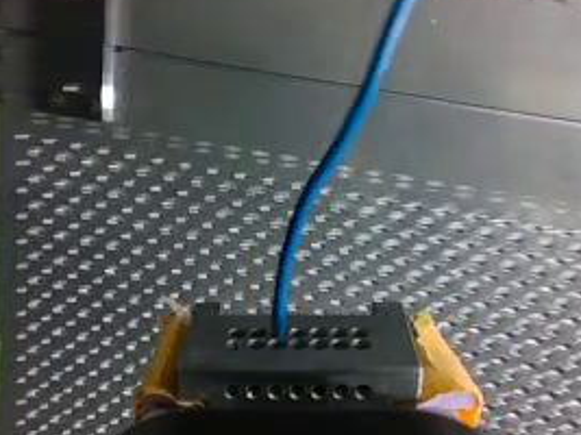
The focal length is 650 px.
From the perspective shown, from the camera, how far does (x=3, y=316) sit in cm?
51.5

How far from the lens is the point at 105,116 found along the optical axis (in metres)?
0.457

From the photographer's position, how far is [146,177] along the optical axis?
1.537ft

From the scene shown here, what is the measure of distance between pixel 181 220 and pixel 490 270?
221 mm

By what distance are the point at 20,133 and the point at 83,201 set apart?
0.210ft

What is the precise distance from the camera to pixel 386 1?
41.7cm

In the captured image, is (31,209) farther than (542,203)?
Yes

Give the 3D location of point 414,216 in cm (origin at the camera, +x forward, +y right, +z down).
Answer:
(45.0, 8.5, -0.1)

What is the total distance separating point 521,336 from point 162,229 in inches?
10.54

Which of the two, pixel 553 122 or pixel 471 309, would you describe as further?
pixel 471 309

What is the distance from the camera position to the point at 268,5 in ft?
1.400

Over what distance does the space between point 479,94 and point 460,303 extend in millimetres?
144

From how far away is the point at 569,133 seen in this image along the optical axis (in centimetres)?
42.2

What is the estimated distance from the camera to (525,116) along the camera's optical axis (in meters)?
0.424

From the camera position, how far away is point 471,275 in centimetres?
45.5

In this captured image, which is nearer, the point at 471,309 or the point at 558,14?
the point at 558,14

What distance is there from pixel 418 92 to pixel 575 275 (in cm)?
16.4

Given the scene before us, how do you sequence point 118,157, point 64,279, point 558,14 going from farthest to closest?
point 64,279 → point 118,157 → point 558,14

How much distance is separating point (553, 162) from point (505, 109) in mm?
46

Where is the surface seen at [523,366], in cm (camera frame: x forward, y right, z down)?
(46.7, 16.7, 10.7)

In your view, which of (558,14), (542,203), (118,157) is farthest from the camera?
(118,157)

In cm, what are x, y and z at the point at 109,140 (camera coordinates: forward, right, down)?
(46.5, -12.7, -5.4)

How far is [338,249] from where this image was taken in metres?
0.463
